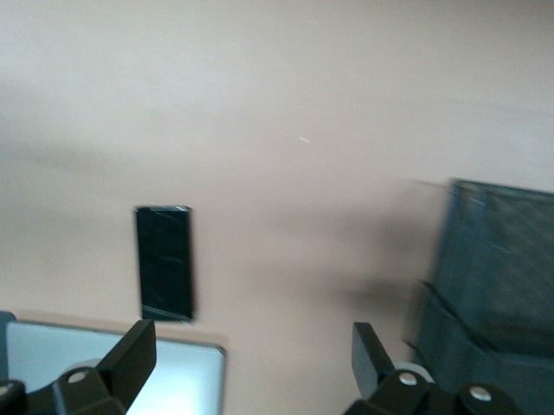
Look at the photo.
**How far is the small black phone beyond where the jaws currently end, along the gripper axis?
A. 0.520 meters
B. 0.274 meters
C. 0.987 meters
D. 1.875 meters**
B

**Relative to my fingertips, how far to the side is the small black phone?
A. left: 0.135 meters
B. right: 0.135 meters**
A

